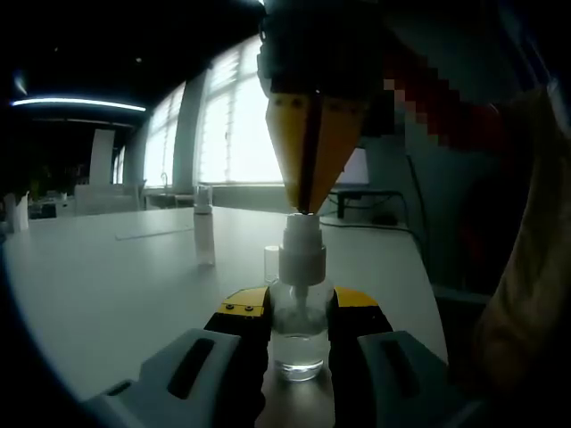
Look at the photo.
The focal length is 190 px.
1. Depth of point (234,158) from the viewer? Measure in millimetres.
It's about 1802 millimetres away.
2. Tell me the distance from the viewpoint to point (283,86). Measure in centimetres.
8.8 centimetres or so.
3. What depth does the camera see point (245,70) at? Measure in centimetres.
I'd estimate 170.2 centimetres.
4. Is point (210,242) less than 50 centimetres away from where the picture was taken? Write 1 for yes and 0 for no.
1
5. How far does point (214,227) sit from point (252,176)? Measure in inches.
Just about 47.0 inches.
